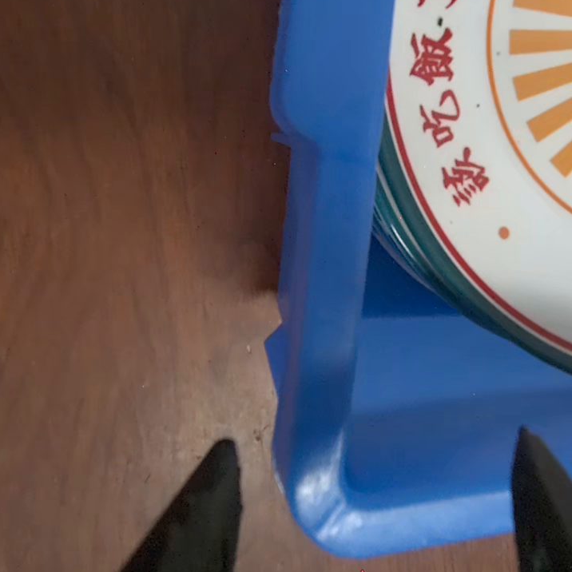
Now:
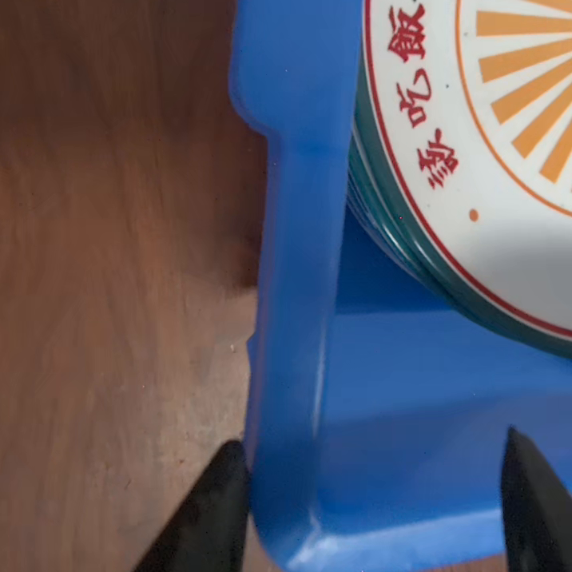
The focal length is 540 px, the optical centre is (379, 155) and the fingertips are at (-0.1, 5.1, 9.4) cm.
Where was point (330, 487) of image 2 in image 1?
[356, 467]
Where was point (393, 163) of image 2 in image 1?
[412, 182]
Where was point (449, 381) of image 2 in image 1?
[457, 380]
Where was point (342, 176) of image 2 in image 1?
[372, 185]
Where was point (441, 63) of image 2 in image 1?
[470, 84]
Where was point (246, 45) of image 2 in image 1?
[288, 55]
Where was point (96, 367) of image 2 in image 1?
[120, 364]
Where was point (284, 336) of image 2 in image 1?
[317, 330]
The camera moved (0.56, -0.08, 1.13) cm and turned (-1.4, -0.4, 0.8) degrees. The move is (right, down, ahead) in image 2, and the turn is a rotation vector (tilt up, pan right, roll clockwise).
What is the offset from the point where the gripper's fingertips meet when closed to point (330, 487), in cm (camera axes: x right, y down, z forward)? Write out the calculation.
In image 1: (356, 467)
Lens distortion: small
With the camera's turn undone = (356, 467) rotated by (1.4, 0.4, -0.8) degrees = (364, 450)
Disparity in y = 450 − 487 = -37 px
Pixels from centre = 450 − 155 = 295 px
Depth = (focal length × move down − pixels from centre × move ahead) / disparity = (540 × (-0.08) − 295 × 1.13) / (-37) = (-43.2 − 333.35) / (-37) = -376.55 / (-37) = 10.2 cm
Right of the camera ≈ -0.9 cm
Down from the camera ≈ 5.8 cm
From the fingertips = (right, down, depth) − fingertips = (-0.9, 5.8, 10.2) − (-0.1, 5.1, 9.4) = (-0.8, 0.7, 0.8) cm
Would closing now pinch that exact spot? maybe
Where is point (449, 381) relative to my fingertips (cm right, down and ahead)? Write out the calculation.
In image 1: (457, 380)
Lens distortion: small
With the camera's turn undone = (457, 380) rotated by (1.4, 0.4, -0.8) degrees = (463, 364)
Disparity in y = 364 − 381 = -17 px
Pixels from centre = 364 − 155 = 209 px
Depth = (focal length × move down − pixels from centre × move ahead) / disparity = (540 × (-0.08) − 209 × 1.13) / (-17) = (-43.2 − 236.17) / (-17) = -279.37 / (-17) = 16.4 cm
Right of the camera ≈ 2.1 cm
Down from the camera ≈ 6.4 cm
From the fingertips = (right, down, depth) − fingertips = (2.1, 6.4, 16.4) − (-0.1, 5.1, 9.4) = (2.2, 1.3, 7.0) cm
Would closing now pinch that exact spot? no
